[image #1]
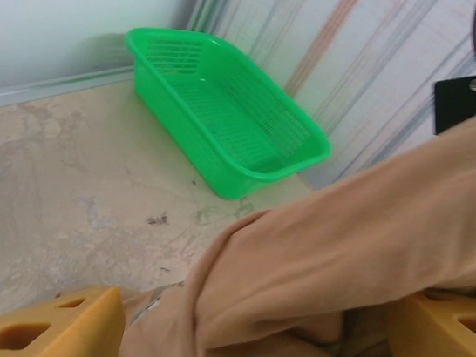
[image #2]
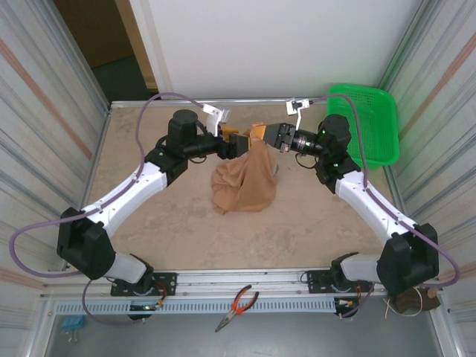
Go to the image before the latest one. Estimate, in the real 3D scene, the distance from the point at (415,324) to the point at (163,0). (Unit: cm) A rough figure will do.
Straight-line distance, the point at (415,324) to the point at (163,0): 79 cm.
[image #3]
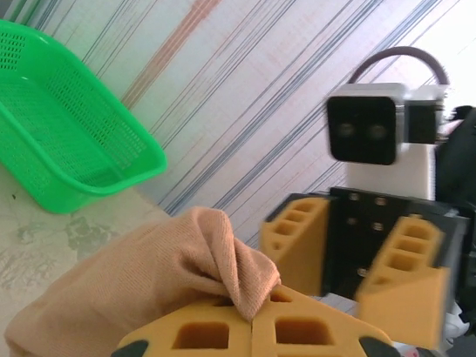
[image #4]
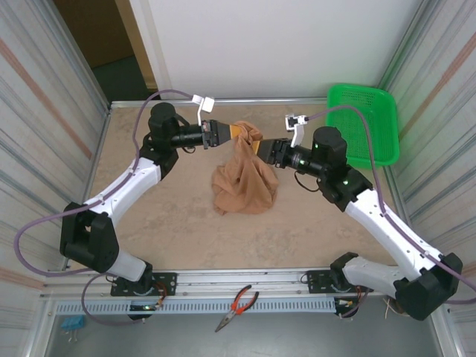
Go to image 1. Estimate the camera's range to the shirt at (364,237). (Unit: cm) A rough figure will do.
The distance between the lens and the shirt at (364,237) is 7 cm.
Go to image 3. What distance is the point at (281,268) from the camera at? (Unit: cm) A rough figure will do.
In camera coordinates, the point at (281,268) has a depth of 16 cm.
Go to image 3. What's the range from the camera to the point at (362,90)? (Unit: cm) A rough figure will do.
The estimated depth of the point at (362,90) from the camera is 19 cm.
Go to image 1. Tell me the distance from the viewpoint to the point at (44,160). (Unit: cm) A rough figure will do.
Looking through the camera, the point at (44,160) is about 45 cm away.
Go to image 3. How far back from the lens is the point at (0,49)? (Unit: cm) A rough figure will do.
The z-distance from the camera to the point at (0,49) is 61 cm.
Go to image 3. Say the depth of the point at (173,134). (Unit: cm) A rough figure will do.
Seen from the camera, the point at (173,134) lies at a depth of 73 cm.
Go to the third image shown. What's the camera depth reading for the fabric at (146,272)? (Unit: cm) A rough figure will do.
The fabric at (146,272) sits 8 cm from the camera.
